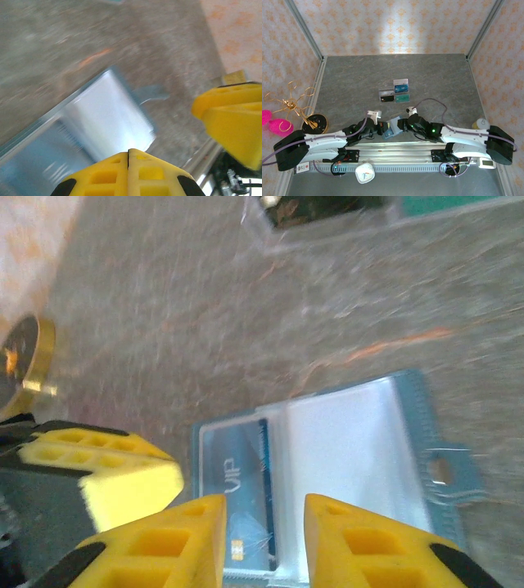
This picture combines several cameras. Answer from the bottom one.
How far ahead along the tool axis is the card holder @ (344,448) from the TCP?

Roughly 7.0 cm ahead of the tips.

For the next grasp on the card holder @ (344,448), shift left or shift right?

Right, as far as I can tell.

